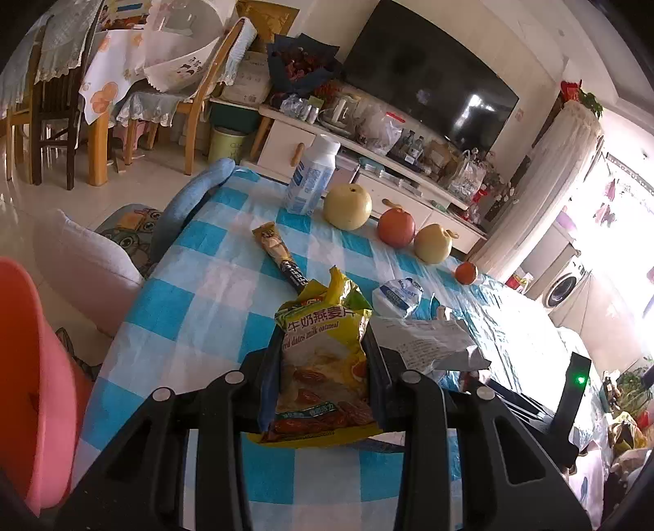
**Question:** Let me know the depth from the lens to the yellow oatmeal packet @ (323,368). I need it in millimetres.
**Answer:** Close to 91 millimetres.

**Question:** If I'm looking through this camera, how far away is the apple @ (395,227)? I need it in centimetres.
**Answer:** Around 44 centimetres.

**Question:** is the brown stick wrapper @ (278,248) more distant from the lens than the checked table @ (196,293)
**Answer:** Yes

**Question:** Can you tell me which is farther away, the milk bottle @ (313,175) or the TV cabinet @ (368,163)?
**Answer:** The TV cabinet is more distant.

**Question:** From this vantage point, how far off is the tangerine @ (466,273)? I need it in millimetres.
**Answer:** It's 486 millimetres away.

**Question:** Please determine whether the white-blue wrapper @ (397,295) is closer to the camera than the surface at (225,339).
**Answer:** No

